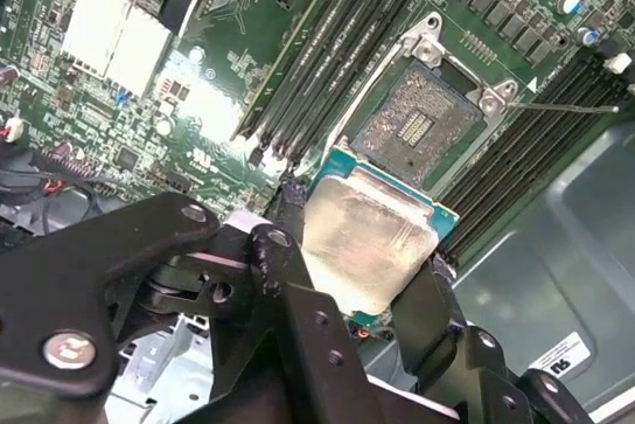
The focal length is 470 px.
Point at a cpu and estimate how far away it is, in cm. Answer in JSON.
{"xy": [367, 233], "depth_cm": 14.1}
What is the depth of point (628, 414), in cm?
17.9
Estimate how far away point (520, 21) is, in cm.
23.0
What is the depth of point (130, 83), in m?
0.248
